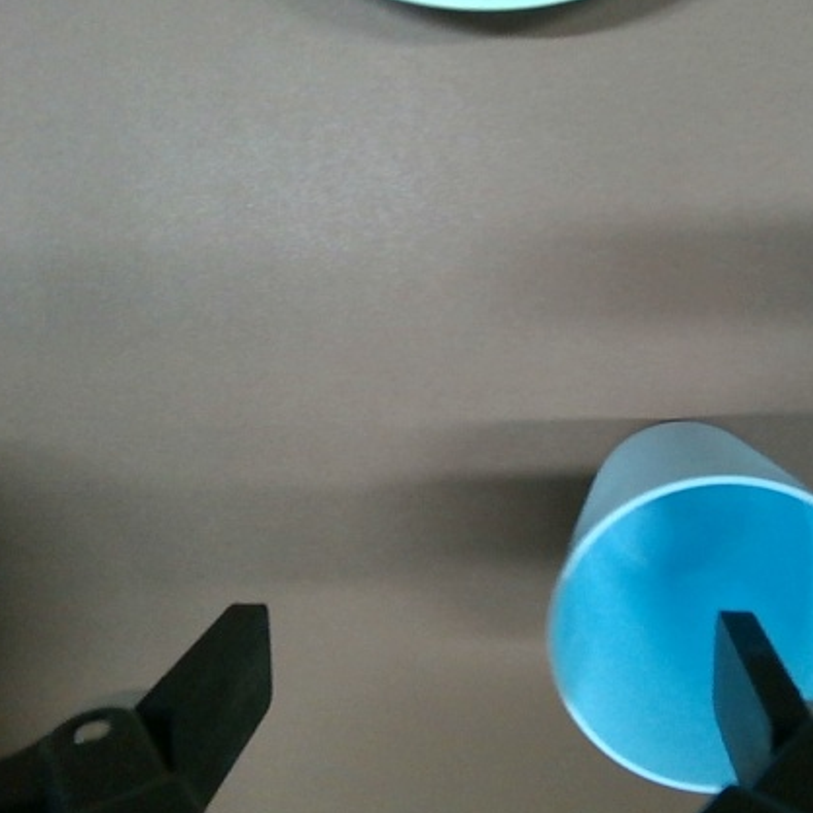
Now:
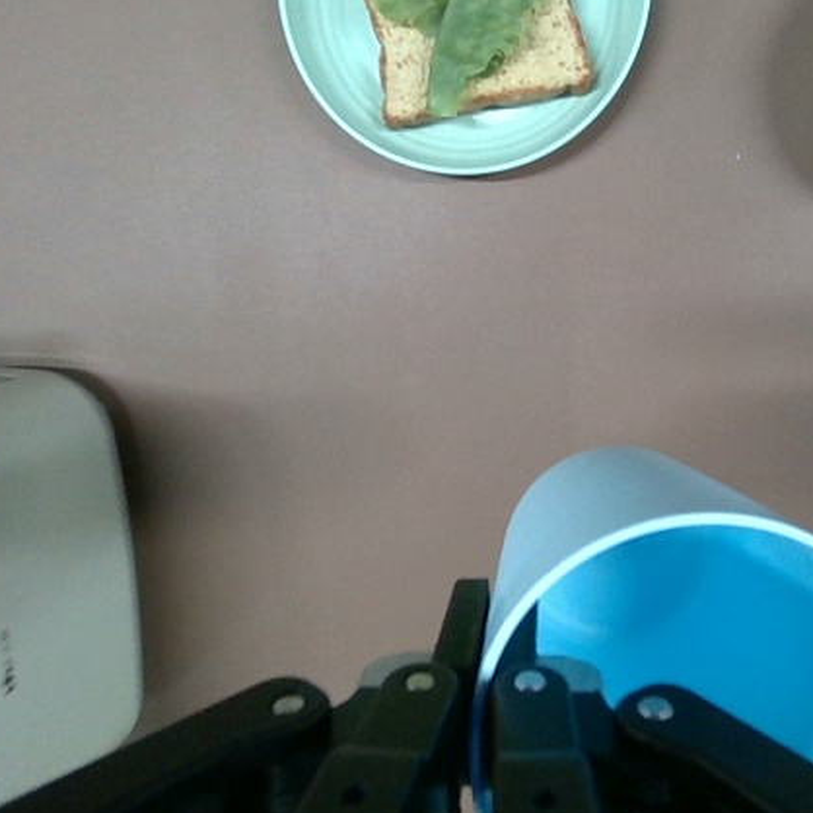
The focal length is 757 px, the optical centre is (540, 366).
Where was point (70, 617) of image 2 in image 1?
out of view
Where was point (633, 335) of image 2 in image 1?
out of view
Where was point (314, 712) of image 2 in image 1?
on the gripper
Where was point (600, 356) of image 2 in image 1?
[752, 372]
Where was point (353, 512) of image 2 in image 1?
[307, 647]
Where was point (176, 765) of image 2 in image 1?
on the gripper
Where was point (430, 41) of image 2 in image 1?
out of view
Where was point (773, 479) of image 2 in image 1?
out of view
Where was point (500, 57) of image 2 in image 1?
out of view
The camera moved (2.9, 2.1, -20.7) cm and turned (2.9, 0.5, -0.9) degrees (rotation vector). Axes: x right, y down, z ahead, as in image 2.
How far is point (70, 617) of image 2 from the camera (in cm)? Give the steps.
In image 1: out of view, so can't triangulate
Depth ~ 40.1 cm
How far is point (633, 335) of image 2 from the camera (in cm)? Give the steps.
In image 1: out of view, so can't triangulate
Depth ~ 44.1 cm
